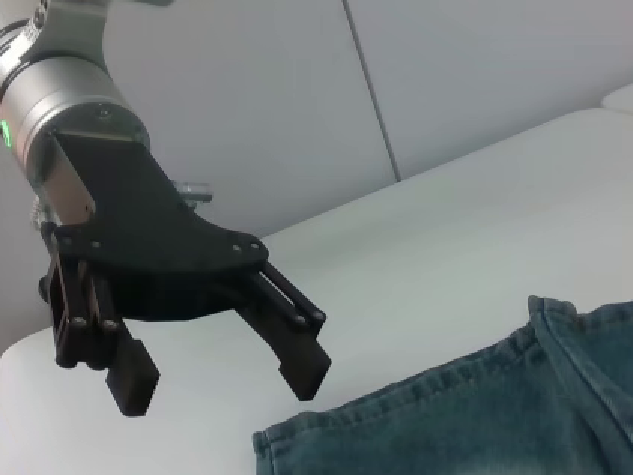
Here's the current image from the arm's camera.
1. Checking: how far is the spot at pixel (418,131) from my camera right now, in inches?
35.1 inches.
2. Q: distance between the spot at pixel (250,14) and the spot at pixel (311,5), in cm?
5.6 centimetres.
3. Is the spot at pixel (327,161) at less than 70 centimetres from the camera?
No.
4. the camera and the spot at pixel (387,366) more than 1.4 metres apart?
No.
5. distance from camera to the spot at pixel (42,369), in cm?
74.4 centimetres.
